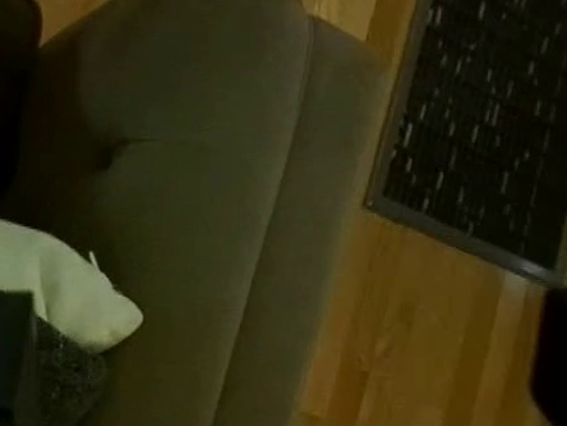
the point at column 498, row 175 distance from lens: 1.72 m.
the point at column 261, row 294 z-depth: 0.58 m.
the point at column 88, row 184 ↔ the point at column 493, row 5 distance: 1.29 m.
